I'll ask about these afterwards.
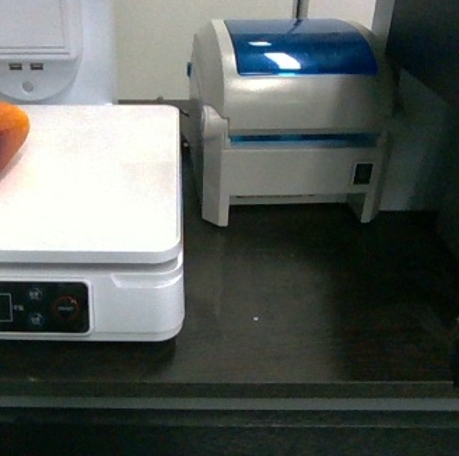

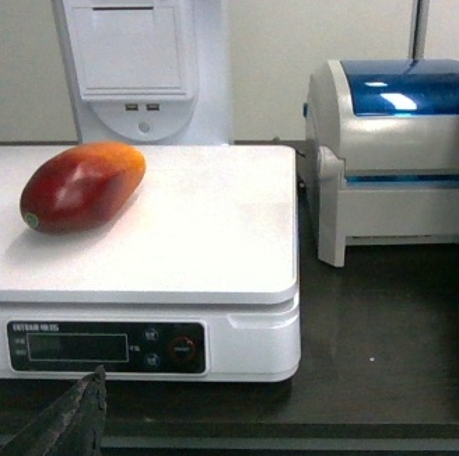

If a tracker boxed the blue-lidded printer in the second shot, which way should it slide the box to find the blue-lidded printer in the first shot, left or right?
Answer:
Left.
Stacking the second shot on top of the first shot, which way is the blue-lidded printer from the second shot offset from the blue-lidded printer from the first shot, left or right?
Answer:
Right.
